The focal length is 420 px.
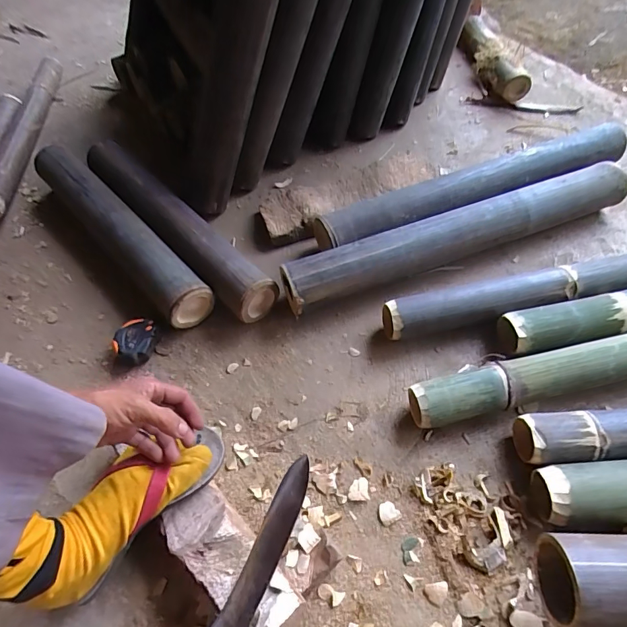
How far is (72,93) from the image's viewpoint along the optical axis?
117.8cm

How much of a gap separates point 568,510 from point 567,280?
1.000 ft

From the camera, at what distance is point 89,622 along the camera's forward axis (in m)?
0.46

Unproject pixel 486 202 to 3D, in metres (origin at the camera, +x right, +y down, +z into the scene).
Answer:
(0.269, -0.172, 0.657)

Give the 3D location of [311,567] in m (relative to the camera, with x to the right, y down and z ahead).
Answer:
(-0.002, 0.273, 0.454)

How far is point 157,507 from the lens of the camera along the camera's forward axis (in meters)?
0.44

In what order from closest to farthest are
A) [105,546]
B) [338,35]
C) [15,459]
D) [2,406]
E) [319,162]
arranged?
1. [2,406]
2. [15,459]
3. [105,546]
4. [338,35]
5. [319,162]

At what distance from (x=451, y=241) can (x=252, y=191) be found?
39.8cm

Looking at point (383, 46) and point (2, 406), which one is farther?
point (383, 46)

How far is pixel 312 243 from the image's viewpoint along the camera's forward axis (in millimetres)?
742

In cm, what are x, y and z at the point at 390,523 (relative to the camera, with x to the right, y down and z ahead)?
(9.2, 24.9, 50.3)

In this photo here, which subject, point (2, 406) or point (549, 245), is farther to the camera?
point (549, 245)

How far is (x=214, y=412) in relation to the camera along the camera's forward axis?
59.5cm

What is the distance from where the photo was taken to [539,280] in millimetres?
598

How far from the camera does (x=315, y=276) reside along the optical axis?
2.003ft

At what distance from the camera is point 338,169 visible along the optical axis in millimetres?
845

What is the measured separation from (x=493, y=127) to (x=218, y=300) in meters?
0.62

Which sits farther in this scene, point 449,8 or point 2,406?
point 449,8

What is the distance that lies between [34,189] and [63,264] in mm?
242

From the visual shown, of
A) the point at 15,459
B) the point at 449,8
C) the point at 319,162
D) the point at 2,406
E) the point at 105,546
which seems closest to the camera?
the point at 2,406

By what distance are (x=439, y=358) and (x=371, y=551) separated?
10.65 inches

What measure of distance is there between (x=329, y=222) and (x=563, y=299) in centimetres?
35.8

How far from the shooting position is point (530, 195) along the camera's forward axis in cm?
65.4
